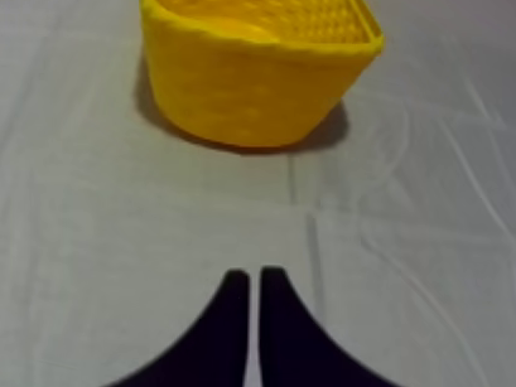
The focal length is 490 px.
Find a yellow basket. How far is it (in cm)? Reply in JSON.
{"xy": [258, 78], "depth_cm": 31.2}
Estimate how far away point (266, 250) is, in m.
0.32
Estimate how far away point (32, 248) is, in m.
0.27
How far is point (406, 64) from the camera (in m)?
0.54
